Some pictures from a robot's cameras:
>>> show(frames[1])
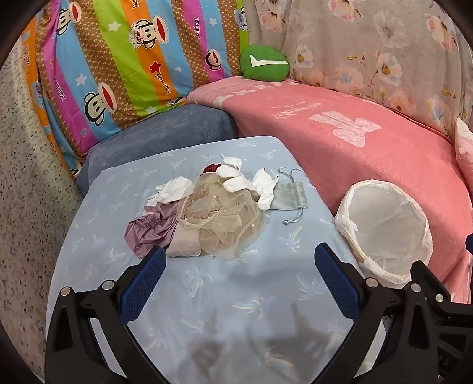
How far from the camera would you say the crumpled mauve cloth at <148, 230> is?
28.4 centimeters
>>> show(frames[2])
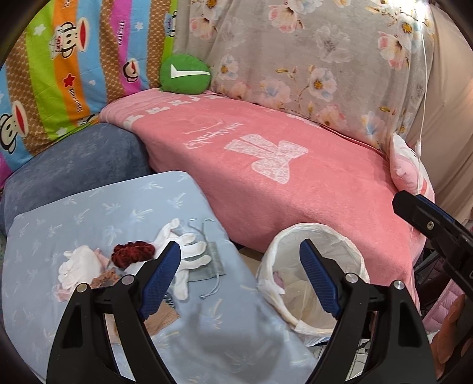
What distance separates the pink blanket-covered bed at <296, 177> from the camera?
47.9 centimeters
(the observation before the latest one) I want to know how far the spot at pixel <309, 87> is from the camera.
89.6 centimeters
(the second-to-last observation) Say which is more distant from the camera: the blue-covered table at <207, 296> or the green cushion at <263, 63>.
The green cushion
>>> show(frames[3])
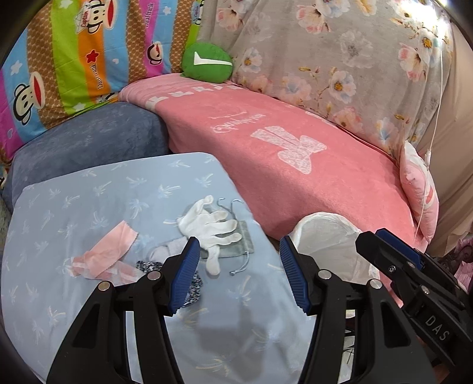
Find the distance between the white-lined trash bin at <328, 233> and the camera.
43.3 centimeters
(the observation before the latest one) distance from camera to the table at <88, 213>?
31.8 centimeters
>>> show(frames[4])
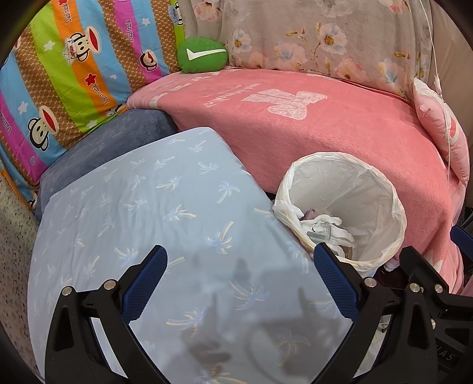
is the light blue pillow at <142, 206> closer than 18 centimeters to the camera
No
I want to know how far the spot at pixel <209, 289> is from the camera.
20.6 centimeters
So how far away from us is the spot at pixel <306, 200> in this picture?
42.4 centimeters
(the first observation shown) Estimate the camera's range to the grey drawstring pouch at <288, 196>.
35.9 centimeters
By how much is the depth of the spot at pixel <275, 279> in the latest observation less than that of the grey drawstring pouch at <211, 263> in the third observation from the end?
8.7 centimeters
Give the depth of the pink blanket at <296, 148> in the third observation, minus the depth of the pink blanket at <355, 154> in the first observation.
15.2 centimeters
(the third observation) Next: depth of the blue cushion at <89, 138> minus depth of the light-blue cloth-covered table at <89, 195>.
16.5 centimeters
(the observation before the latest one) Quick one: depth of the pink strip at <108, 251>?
23.8 centimeters
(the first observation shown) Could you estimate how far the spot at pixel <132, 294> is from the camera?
6.4 centimeters
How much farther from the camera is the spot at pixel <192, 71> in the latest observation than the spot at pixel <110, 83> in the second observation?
35.9 centimeters
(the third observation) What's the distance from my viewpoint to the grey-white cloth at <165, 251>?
23.7 centimeters
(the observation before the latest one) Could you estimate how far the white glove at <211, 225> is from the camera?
31.3 centimeters
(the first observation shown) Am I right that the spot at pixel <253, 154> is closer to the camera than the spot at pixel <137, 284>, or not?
No
